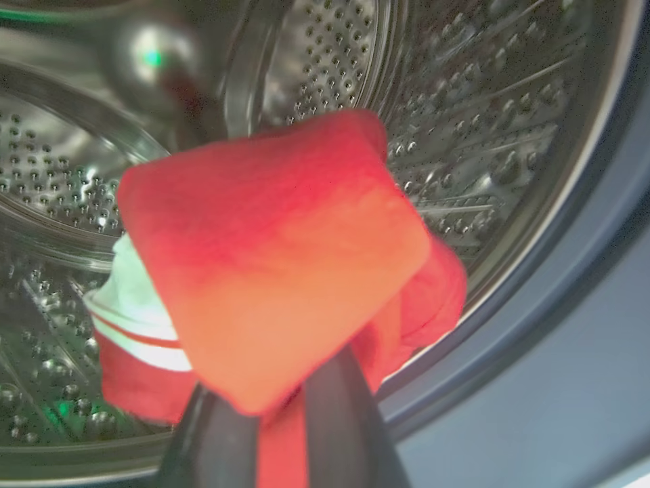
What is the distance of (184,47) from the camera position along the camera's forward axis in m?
0.321

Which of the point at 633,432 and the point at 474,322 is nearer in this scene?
the point at 633,432

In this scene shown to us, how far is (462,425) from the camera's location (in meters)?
0.193

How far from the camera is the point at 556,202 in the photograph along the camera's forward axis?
18.7 cm

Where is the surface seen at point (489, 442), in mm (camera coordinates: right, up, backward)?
(84, -102, -181)

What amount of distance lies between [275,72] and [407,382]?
1.111ft

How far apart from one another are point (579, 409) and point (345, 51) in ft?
1.266

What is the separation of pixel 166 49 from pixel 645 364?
41.5 centimetres

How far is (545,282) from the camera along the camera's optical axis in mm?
188

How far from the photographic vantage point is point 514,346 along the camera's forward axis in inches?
7.57

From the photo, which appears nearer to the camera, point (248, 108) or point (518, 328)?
point (518, 328)

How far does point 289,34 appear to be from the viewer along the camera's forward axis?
35.6 centimetres

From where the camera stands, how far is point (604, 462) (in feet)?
0.483

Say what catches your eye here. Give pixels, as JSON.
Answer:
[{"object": "red garment", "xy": [271, 270]}, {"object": "grey rubber ring", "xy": [636, 169]}, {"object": "shiny perforated steel drum", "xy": [28, 156]}, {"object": "white striped cuff", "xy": [135, 318]}]

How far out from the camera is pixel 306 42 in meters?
0.366

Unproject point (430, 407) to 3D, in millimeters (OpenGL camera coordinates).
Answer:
(62, -97, -208)

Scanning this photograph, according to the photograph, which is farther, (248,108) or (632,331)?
(248,108)

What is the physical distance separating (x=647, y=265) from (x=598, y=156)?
53mm
